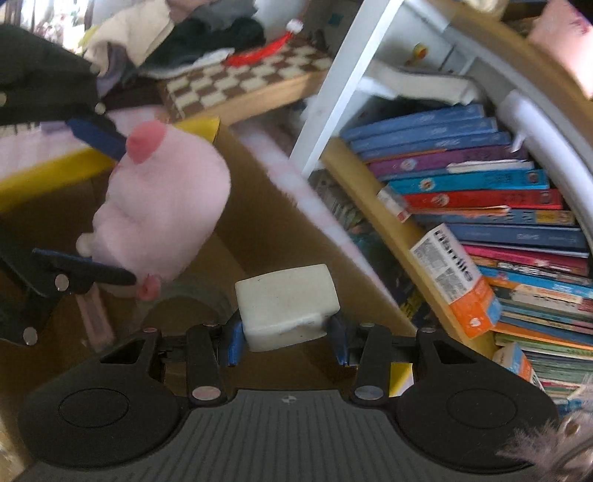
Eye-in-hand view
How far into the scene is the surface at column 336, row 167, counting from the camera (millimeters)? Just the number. 384
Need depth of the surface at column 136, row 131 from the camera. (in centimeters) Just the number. 11.1
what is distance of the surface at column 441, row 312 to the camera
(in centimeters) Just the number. 29.1
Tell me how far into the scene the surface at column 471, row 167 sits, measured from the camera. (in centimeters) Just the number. 27.7
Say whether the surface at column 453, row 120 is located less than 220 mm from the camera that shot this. no
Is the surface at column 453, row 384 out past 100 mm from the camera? no
